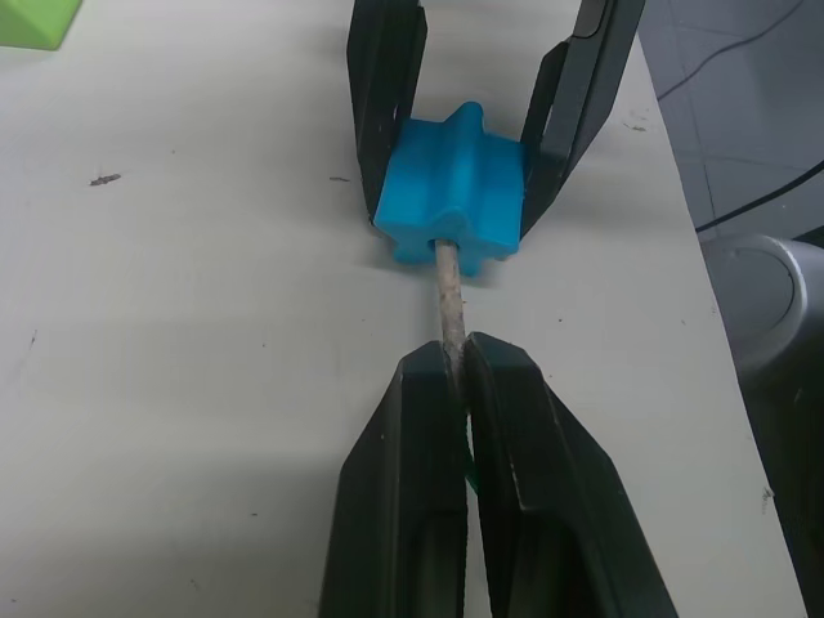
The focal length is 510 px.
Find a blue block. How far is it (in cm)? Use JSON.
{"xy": [453, 186], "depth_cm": 11.5}
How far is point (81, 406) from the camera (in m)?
0.110
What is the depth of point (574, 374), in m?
0.124
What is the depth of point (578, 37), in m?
0.112
